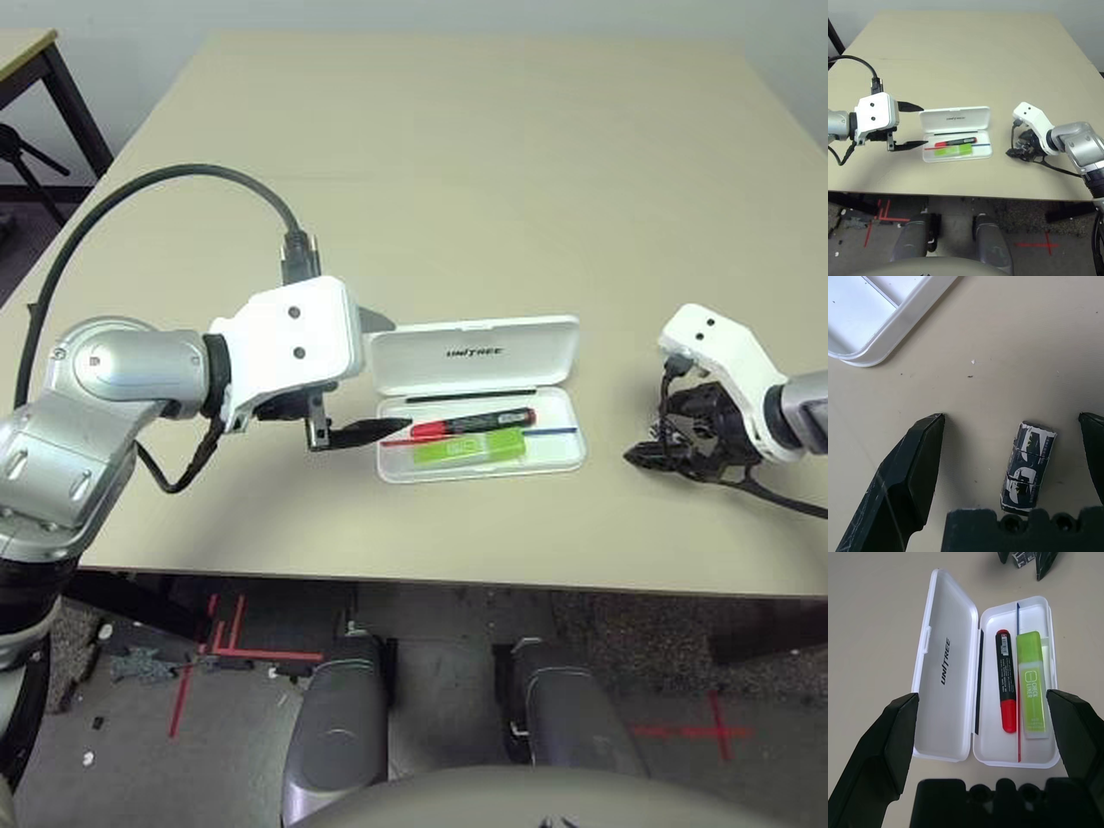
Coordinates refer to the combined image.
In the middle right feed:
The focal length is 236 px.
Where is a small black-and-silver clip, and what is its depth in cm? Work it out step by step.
Location: (1028, 468)
Edge pixels: (1008, 464), (1043, 474)
Span in the image = √((1043 − 1008)² + (474 − 464)²) = 36 px
Physical span ≈ 1.7 cm
Distance = focal length × physical span ÷ span in the image = 236 × 1.7 ÷ 36 = 11.1 cm
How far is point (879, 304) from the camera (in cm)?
11.4
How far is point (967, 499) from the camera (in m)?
0.121
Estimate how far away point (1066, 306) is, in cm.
11.8
